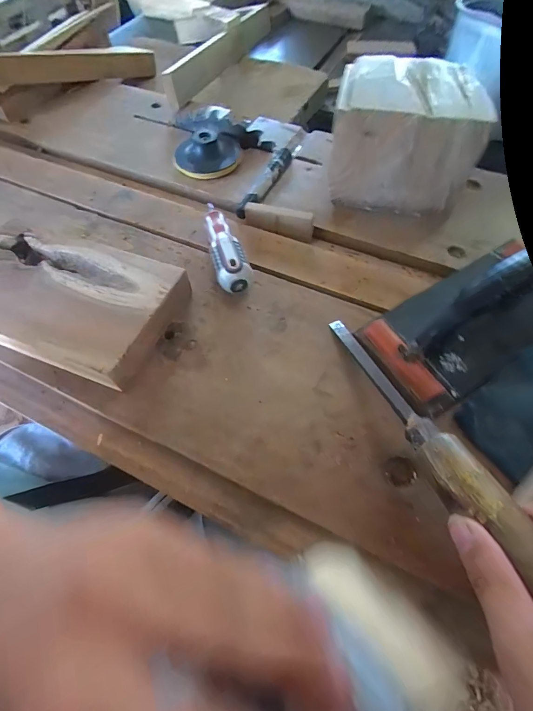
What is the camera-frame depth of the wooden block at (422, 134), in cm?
40.7
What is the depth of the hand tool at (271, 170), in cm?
44.4
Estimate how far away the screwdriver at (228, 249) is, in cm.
36.6
